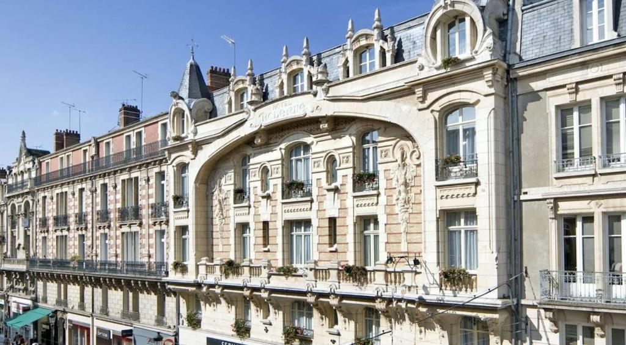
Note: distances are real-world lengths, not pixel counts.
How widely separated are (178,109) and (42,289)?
70.1 feet

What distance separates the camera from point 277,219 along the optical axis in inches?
902

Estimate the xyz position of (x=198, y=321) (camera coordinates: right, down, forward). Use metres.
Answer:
(-4.66, 6.09, 26.34)

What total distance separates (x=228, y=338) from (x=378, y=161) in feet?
32.0

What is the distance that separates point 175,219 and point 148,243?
3.12 m

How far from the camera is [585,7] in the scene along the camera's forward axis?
1517 cm

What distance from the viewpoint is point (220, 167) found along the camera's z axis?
1014 inches

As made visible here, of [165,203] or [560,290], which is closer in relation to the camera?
[560,290]

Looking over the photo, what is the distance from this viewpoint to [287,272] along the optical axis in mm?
21812

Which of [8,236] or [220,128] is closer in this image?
[220,128]

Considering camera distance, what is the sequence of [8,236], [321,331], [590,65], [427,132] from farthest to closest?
1. [8,236]
2. [321,331]
3. [427,132]
4. [590,65]

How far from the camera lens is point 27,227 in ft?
144

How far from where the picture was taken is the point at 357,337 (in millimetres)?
19984

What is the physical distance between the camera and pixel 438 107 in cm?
1725

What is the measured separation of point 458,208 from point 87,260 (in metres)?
25.0

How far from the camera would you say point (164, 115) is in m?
29.4

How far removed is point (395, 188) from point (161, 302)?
15.1 m

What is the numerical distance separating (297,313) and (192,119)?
9.29m

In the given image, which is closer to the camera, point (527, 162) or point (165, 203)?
point (527, 162)

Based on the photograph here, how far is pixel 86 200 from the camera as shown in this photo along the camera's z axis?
1420 inches

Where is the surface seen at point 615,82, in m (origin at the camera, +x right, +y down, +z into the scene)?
(6.73, -1.99, 14.31)

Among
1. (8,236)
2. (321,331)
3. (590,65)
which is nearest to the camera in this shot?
(590,65)

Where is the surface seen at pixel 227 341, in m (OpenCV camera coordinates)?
(-3.25, 6.43, 24.52)
